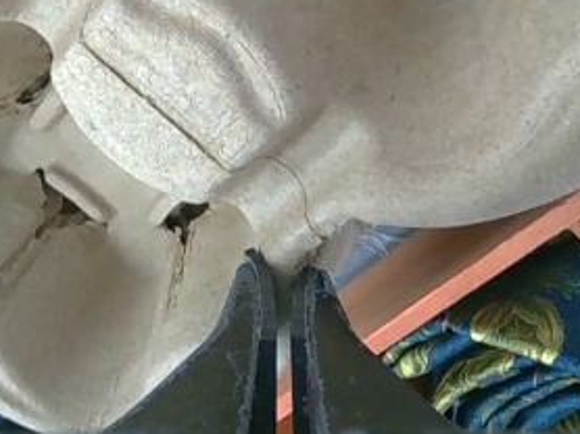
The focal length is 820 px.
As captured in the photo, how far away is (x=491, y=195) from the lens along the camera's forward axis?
12.2 cm

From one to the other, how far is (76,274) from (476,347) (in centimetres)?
11.6

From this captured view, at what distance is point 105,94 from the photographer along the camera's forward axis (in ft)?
0.422

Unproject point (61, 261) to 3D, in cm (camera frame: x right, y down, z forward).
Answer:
(-5.6, 1.1, 20.0)

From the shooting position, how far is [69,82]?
0.130 m

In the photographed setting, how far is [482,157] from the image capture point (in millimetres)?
120

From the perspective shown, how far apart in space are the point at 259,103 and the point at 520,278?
12.9 cm

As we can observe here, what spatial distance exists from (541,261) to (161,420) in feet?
0.542

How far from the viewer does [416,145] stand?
12.6 centimetres

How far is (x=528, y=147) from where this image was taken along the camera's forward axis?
0.381 feet

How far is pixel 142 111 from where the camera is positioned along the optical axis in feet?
0.422

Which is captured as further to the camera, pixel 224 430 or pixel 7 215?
pixel 7 215

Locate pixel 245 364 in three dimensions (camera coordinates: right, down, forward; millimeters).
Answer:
(-5, 18, 100)

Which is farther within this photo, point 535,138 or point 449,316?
point 449,316

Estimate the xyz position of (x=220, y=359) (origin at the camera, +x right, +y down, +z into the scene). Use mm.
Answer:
(-9, 18, 102)

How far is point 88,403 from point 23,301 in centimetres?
2.9

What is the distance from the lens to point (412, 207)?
0.126 meters

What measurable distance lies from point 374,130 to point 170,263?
80 mm

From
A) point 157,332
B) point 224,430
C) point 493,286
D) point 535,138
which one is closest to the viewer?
point 224,430

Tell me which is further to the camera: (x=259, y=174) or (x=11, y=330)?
(x=11, y=330)

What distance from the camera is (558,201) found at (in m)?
0.208

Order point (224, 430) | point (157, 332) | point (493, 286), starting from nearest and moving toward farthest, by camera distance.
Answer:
point (224, 430)
point (157, 332)
point (493, 286)

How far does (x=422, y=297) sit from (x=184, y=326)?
8.8 centimetres
